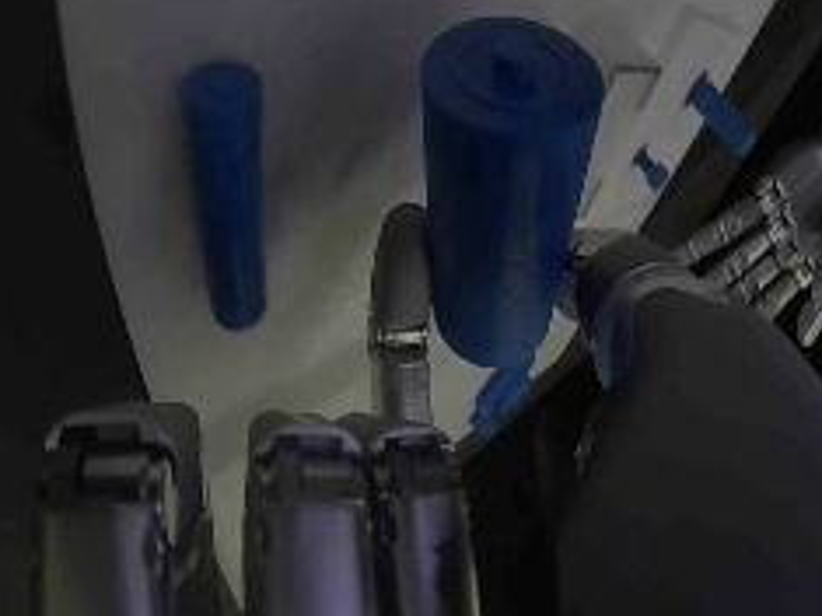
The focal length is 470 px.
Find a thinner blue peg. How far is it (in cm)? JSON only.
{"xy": [225, 190], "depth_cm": 7.6}
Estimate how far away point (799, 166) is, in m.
0.330
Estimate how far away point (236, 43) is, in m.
0.072
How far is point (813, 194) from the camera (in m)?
0.329
